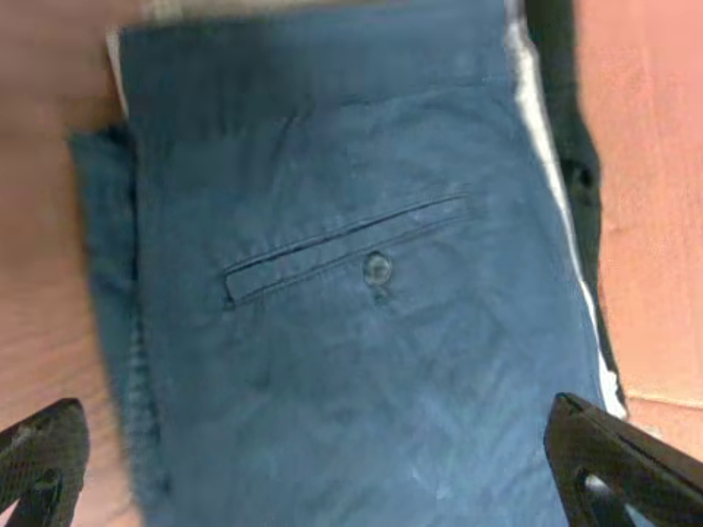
> please estimate depth for the slit back pocket at [339, 245]
In m, please.
roughly 0.217 meters
> How far away does the small button at [378, 270] sit from the point where this was shot (m)?
roughly 0.229 meters
> Please report the distance between the lens and the spot at [687, 53]. In m, please.
roughly 0.356 meters
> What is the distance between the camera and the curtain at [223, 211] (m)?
not visible
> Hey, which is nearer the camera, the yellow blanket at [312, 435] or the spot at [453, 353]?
no yellow blanket visible
> Which of the two, the spot at [601, 451] or the spot at [350, 273], is further from the camera?
the spot at [350, 273]
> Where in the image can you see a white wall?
can't see any white wall
